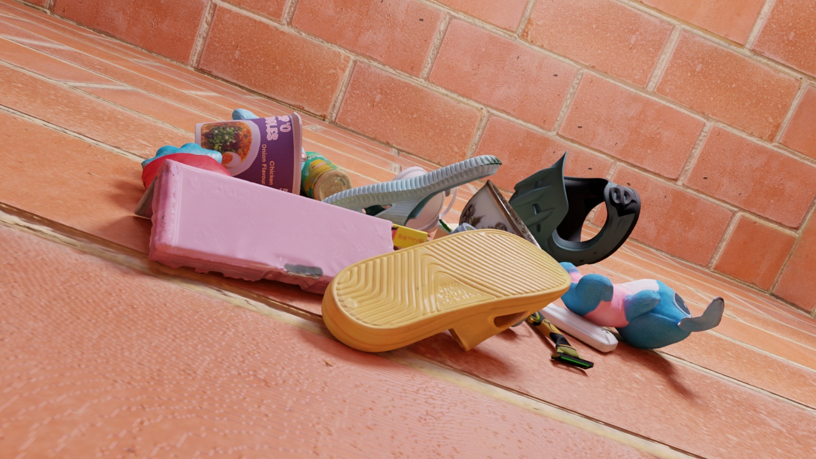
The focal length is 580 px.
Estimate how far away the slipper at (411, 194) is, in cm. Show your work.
Opposite edges: (324, 202), (498, 158)
Physical size across the line of sight ≈ 25.8 cm
Size in pixels = √((498 - 324)² + (202 - 158)²) = 179 px
Depth = focal length · physical size / size in pixels = 580 · 25.8 / 179 = 83.6 cm
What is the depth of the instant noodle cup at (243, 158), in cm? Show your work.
Opposite edges: (194, 142), (302, 142)
Physical size across the line of sight ≈ 13.5 cm
Size in pixels = 302 - 194 = 108 px
Depth = focal length · physical size / size in pixels = 580 · 13.5 / 108 = 72.5 cm
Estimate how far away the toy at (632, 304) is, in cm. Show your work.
Opposite edges: (563, 295), (716, 326)
Physical size across the line of sight ≈ 21.2 cm
Size in pixels = √((716 - 563)² + (326 - 295)²) = 156 px
Depth = focal length · physical size / size in pixels = 580 · 21.2 / 156 = 78.8 cm
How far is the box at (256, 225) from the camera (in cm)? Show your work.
Opposite edges: (154, 185), (393, 250)
Physical size across the line of sight ≈ 23.8 cm
Size in pixels = √((393 - 154)² + (250 - 185)²) = 248 px
Depth = focal length · physical size / size in pixels = 580 · 23.8 / 248 = 55.7 cm
